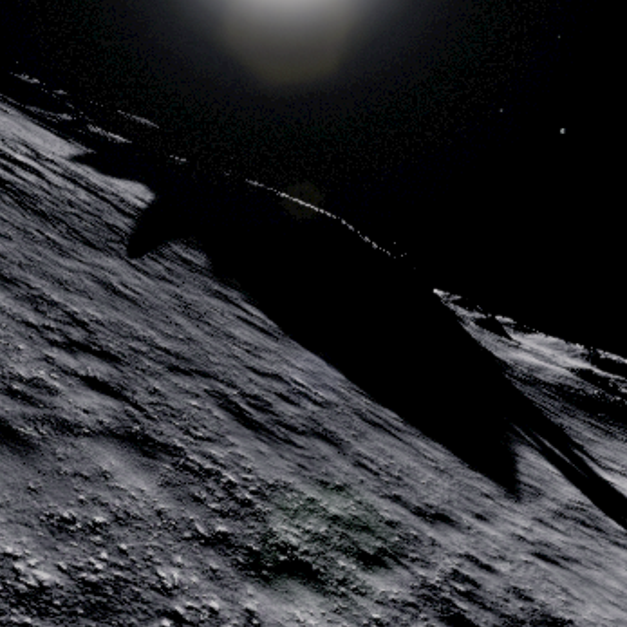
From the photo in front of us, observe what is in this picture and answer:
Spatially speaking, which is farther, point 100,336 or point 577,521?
point 577,521

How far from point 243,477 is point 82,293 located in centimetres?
494

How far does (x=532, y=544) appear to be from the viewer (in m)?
10.4

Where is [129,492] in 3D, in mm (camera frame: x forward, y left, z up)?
(5763, 1807, -1734)

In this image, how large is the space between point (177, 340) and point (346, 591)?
5.73m

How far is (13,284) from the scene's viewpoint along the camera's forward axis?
8904mm

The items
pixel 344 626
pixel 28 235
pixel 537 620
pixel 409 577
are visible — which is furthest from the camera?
pixel 28 235

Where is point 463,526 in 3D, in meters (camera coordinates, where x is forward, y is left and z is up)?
(9.64, -2.42, -3.42)

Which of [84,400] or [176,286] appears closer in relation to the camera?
[84,400]

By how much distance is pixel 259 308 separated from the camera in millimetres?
16851

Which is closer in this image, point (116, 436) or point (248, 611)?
point (248, 611)

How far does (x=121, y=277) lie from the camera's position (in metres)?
12.3

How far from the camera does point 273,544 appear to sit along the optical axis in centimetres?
628

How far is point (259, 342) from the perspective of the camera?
1343 centimetres

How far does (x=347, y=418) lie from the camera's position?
11.7 meters

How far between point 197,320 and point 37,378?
5685 mm

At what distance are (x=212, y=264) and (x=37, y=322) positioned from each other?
36.4 feet

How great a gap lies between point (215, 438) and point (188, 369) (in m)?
2.05

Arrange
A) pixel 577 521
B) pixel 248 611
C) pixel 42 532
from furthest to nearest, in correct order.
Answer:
1. pixel 577 521
2. pixel 248 611
3. pixel 42 532

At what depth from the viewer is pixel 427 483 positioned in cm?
1066

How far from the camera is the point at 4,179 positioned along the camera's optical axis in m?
14.6

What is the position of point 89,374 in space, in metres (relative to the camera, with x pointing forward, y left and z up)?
(7.56, 2.92, -0.78)

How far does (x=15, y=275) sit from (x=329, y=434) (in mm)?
5877
